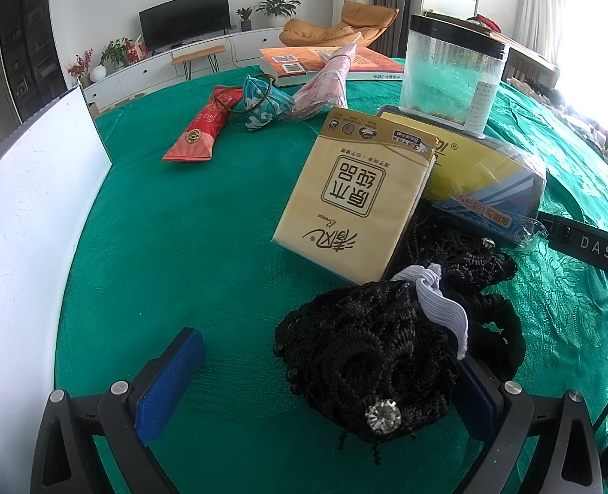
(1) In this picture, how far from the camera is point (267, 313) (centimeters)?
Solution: roughly 12.1 centimeters
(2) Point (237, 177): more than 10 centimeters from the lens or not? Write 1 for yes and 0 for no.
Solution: 1
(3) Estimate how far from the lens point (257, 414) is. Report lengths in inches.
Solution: roughly 3.6 inches
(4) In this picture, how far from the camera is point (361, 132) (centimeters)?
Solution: roughly 11.0 centimeters
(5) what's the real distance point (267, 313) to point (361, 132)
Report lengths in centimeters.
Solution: roughly 9.4 centimeters
